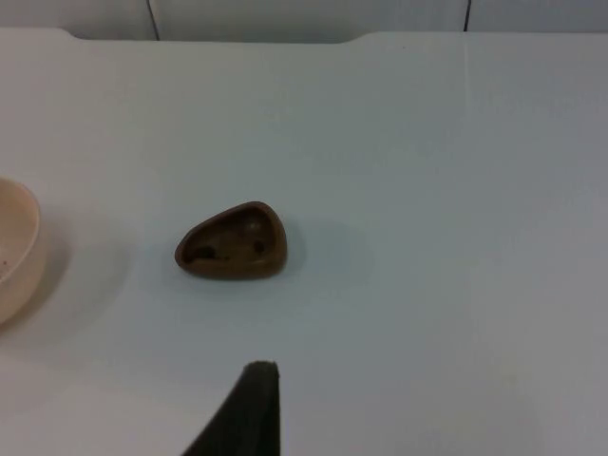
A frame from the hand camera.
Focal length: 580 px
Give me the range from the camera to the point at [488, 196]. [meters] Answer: 0.533 metres
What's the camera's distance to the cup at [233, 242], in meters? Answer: 0.508 metres
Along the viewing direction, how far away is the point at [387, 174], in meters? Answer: 0.561 metres
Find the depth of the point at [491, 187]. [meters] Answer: 0.540 metres
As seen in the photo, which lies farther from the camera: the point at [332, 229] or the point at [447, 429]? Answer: The point at [332, 229]
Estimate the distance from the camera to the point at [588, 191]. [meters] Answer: 0.530 metres
